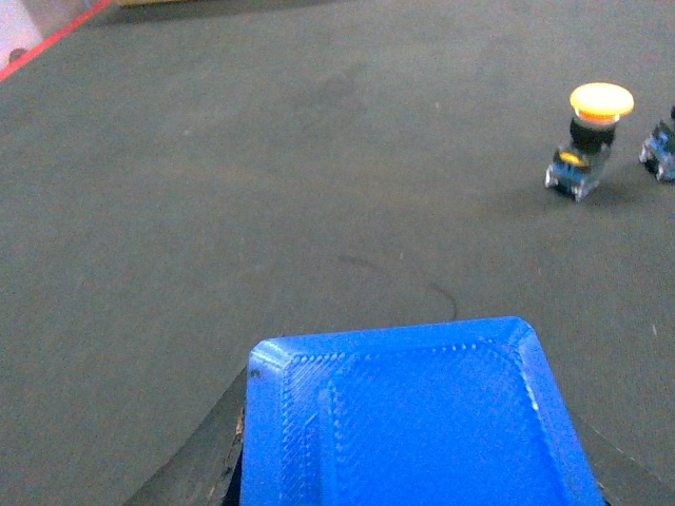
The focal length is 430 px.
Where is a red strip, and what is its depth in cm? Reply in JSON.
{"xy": [82, 18], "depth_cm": 90.1}
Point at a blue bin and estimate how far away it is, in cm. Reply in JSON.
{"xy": [444, 413], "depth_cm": 6.3}
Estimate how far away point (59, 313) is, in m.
0.317
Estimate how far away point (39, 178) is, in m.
0.460
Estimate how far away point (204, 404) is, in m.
0.253
